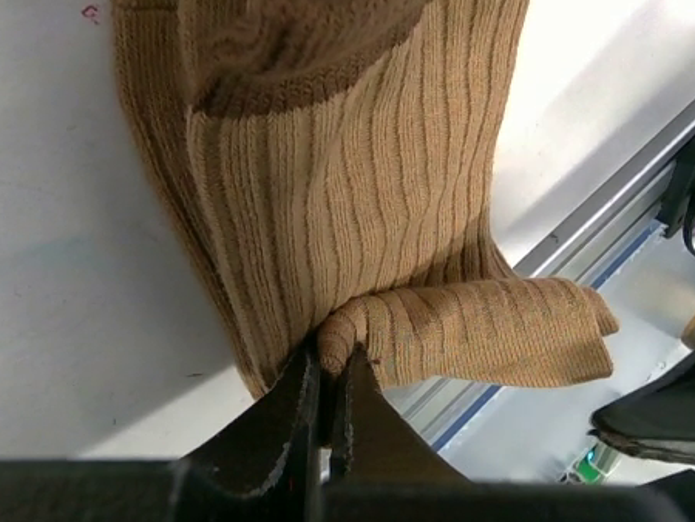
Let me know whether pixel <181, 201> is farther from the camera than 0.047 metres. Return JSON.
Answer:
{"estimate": true}
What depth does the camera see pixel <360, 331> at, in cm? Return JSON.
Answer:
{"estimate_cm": 14.2}
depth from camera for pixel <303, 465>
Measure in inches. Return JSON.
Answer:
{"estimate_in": 3.0}
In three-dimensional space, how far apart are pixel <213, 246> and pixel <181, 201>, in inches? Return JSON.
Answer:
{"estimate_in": 0.4}
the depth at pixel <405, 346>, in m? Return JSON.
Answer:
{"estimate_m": 0.149}
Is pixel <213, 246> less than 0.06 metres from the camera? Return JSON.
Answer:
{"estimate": false}
